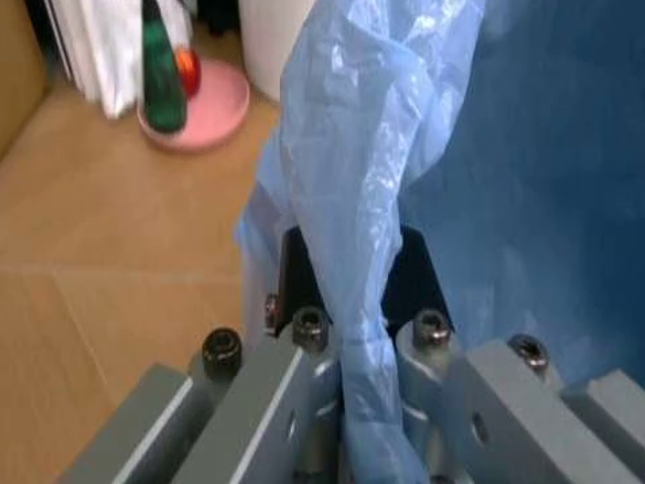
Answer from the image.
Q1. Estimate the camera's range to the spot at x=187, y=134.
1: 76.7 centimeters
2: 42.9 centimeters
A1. 1

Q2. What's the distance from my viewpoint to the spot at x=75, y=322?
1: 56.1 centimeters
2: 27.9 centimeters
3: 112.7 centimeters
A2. 1

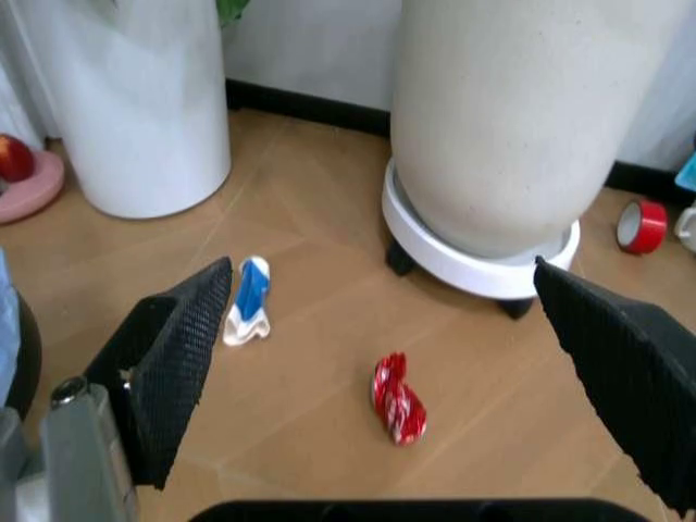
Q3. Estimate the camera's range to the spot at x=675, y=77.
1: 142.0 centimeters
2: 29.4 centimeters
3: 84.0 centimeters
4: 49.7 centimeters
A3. 3

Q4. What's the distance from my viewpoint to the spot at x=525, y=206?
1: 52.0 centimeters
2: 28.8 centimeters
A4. 1

